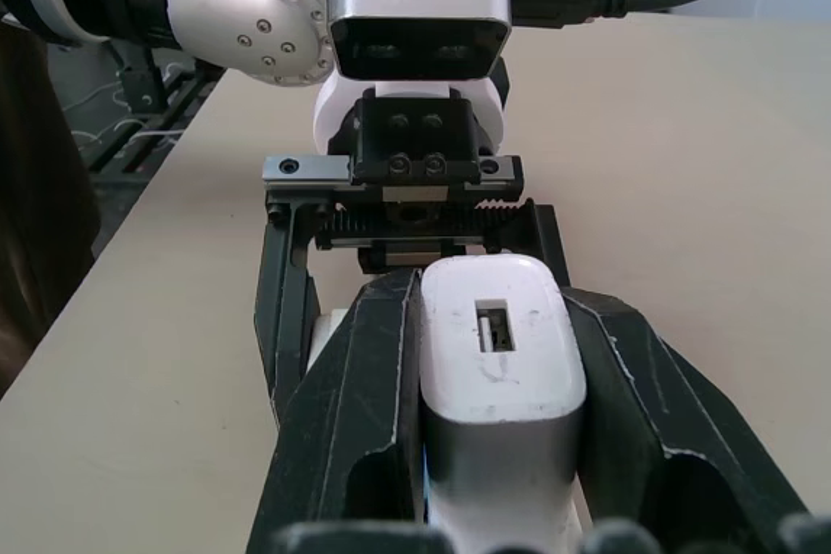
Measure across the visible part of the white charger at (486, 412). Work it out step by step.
True size ≈ 2.0 cm
Edge pixels: (426, 413), (582, 411)
Size in the image = √((582 − 426)² + (413 − 411)²) = 156 px
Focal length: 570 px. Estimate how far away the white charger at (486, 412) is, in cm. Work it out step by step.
Depth = focal length × true size / size in the image = 570 × 2.0 / 156 = 7.3 cm
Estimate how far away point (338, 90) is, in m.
0.18
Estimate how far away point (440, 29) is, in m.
0.12
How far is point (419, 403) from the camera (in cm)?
7.5
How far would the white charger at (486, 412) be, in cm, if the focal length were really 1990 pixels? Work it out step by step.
Depth = focal length × true size / size in the image = 1990 × 2.0 / 156 = 25.5 cm
